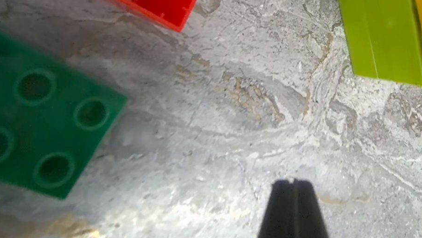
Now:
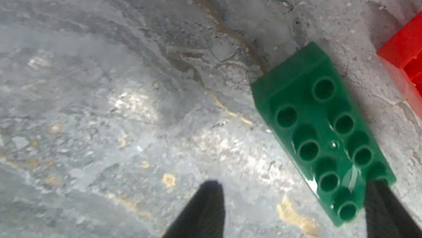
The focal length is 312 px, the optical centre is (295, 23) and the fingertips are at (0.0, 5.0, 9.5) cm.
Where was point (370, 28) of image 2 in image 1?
out of view
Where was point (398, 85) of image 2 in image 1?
out of view
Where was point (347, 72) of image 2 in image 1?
[10, 5]
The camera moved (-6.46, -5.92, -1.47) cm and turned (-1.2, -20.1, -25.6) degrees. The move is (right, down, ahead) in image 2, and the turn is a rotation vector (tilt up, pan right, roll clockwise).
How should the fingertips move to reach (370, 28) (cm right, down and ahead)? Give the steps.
Same point in image 1: out of view, so can't triangulate
Depth by eye ~ 13.8 cm
Right of the camera = (x - centre x) * depth / focal length = (370 - 295) * 13.8 / 312 = 3.3 cm
Down from the camera = (y - centre y) * depth / focal length = (28 - 23) * 13.8 / 312 = 0.2 cm
Offset = (right, down, depth) - fingertips = (3.3, 0.2, 13.8) - (0.0, 5.0, 9.5) = (3.3, -4.8, 4.3) cm
Would closing now pinch that exact spot? no
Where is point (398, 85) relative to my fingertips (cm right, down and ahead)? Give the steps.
Same point in image 1: out of view, so can't triangulate
Depth by eye ~ 13.9 cm
Right of the camera ~ 4.6 cm
Down from the camera ~ 2.6 cm
Offset = (right, down, depth) - fingertips = (4.6, 2.6, 13.9) - (0.0, 5.0, 9.5) = (4.6, -2.4, 4.4) cm
Would closing now pinch that exact spot? no
